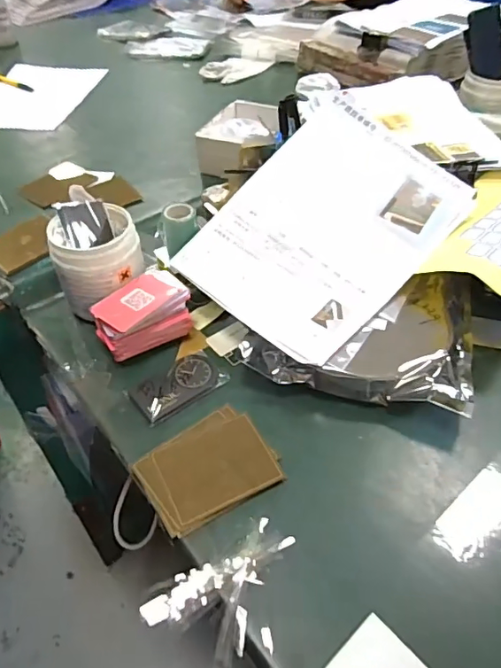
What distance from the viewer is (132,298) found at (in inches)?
21.03

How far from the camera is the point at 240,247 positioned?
1.834 ft

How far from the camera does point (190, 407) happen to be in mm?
498

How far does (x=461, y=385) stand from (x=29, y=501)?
1.09 metres

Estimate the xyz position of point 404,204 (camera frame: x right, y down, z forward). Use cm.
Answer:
(17.4, -14.7, 57.4)

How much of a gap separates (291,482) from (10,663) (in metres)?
0.91

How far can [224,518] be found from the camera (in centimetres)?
42.0

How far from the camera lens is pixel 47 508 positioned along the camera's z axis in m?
1.19

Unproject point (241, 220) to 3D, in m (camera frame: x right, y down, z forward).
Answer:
(-0.010, -0.128, 0.570)

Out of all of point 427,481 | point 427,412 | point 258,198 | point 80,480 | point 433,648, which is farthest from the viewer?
point 80,480

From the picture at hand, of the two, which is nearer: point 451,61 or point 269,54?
point 451,61

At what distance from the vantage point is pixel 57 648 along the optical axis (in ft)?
3.32

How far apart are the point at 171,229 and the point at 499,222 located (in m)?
0.38

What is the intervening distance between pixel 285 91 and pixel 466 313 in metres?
0.73

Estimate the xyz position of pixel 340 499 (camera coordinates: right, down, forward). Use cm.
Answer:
(7.8, 14.3, 43.7)

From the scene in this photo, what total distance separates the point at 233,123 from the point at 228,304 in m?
0.38

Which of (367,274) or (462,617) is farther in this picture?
(367,274)

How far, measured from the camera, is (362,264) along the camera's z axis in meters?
0.55

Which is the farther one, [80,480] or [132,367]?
[80,480]

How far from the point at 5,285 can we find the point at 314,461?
41.7 centimetres

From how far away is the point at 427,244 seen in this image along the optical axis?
0.55 metres

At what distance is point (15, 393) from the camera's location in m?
0.70

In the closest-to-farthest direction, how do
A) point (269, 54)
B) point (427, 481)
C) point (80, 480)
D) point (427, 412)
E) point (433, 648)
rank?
point (433, 648)
point (427, 481)
point (427, 412)
point (80, 480)
point (269, 54)
